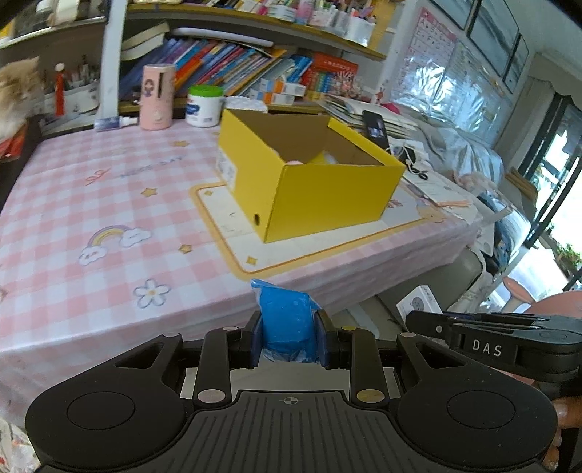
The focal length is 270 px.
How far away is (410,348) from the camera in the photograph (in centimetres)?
8.2

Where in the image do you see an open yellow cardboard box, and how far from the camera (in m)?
(320, 193), 0.338 m

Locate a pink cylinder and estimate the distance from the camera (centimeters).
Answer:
[157,96], 48.6 centimeters

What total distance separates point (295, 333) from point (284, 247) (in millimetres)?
241

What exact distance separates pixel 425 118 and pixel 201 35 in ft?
4.988

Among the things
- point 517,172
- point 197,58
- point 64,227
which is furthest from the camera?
point 517,172

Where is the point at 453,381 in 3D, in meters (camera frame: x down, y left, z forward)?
(0.036, -0.044, 0.059)

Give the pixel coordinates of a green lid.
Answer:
(206, 91)

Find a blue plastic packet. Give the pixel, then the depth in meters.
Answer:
(286, 320), 0.125 meters

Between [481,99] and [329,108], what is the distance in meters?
2.105

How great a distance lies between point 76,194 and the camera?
0.324 m

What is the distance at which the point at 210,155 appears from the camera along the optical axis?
19.71 inches

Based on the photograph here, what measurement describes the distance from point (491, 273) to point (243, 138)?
4.372ft

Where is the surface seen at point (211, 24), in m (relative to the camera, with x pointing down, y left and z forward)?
(-0.651, 0.235, 0.555)

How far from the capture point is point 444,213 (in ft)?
1.982

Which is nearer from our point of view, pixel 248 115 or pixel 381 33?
pixel 248 115

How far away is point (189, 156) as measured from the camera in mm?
481

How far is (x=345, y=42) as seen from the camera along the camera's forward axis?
0.688 m

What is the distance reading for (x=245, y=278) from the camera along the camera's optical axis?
0.305m

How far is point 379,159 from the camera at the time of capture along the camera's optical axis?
43.5 centimetres

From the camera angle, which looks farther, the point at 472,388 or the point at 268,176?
the point at 268,176
